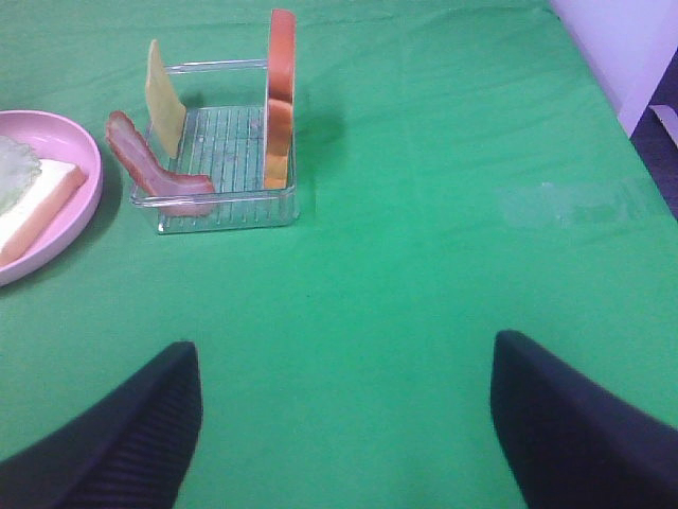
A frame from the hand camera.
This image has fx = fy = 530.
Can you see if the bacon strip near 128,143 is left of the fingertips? Yes.
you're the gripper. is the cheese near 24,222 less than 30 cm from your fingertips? No.
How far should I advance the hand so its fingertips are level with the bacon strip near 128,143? Approximately 32.6 cm.
